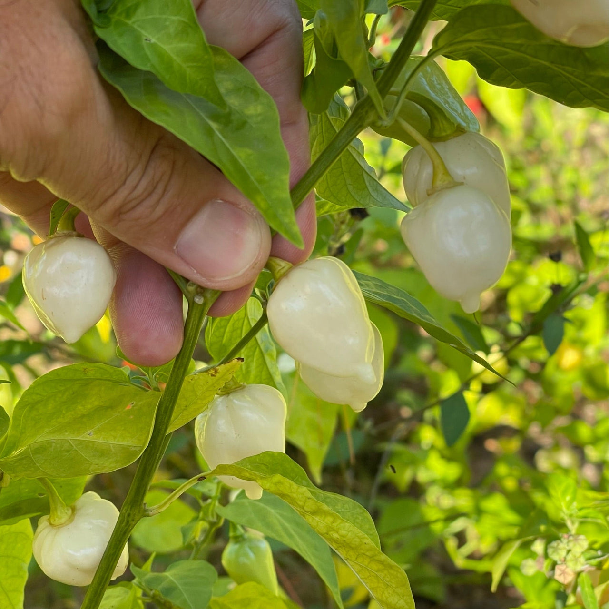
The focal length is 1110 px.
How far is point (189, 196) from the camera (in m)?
0.277
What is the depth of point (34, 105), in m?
0.250
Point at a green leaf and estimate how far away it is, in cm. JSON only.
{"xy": [220, 129], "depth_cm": 23.3}
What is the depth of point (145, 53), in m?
0.231
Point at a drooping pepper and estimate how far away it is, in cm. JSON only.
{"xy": [459, 242], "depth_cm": 24.9}
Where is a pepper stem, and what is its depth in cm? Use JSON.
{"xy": [434, 156], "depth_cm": 25.8}
